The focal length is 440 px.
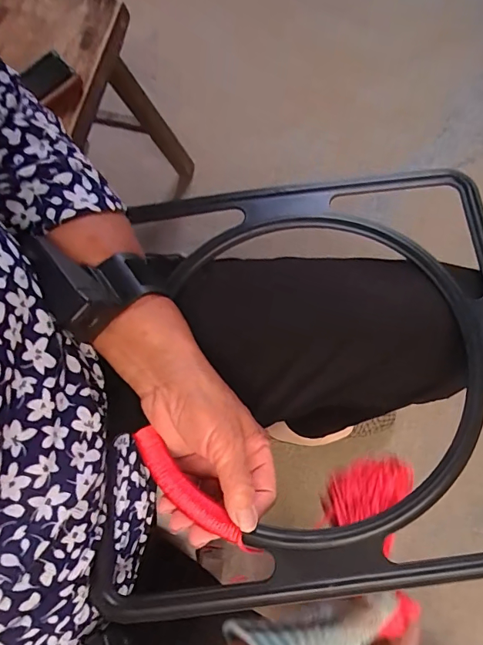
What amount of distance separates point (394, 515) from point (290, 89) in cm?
136.9

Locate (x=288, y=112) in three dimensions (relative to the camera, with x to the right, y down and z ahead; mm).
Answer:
(154, -579, 1386)

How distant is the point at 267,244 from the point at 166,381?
0.16 meters

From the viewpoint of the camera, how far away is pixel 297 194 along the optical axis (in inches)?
16.37

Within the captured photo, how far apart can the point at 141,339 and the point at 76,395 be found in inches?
2.24

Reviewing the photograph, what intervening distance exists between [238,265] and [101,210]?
0.11 metres

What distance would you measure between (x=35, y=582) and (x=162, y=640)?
117 mm

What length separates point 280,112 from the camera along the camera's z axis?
1.40m

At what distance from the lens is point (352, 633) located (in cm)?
25.8

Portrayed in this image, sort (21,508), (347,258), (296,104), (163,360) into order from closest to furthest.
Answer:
(21,508) < (163,360) < (347,258) < (296,104)

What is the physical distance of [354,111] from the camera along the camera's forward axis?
132.8cm

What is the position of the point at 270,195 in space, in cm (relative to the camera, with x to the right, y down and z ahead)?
(3.1, -10.7, 42.1)

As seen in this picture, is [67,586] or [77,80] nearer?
[67,586]

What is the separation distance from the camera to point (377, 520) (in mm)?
270

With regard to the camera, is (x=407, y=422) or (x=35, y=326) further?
(x=407, y=422)

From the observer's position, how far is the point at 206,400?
11.87 inches

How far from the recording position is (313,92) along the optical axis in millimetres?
1358

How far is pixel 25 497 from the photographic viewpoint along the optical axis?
25.3cm

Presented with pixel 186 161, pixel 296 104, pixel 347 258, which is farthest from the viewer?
pixel 296 104

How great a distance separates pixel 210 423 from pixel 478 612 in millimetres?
722

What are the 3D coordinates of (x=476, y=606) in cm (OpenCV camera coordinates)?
(41.9, 50.8, 65.7)

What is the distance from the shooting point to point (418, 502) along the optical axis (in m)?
0.27
